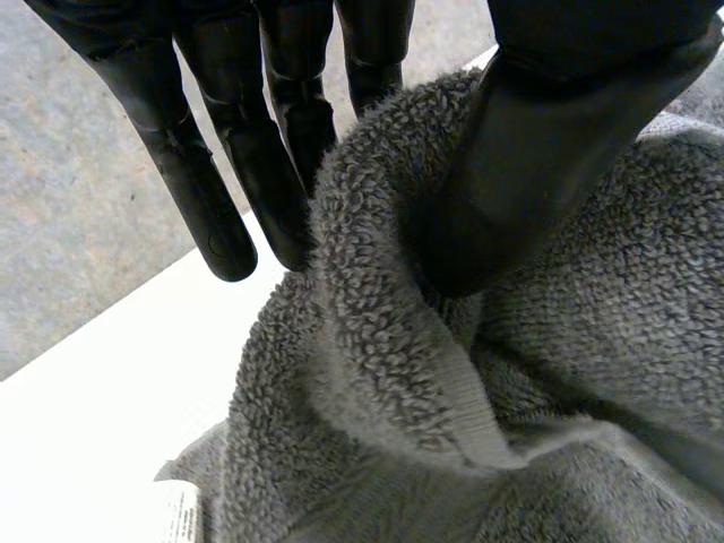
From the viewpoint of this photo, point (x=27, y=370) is 21 inches away.
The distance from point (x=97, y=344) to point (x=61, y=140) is 9 inches.
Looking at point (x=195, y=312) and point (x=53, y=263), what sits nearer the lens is point (x=195, y=312).
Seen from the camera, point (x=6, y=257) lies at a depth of 20 inches.
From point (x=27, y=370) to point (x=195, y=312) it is 10 inches.
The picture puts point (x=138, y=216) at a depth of 23 inches.
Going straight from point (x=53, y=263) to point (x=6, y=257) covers 2 inches.
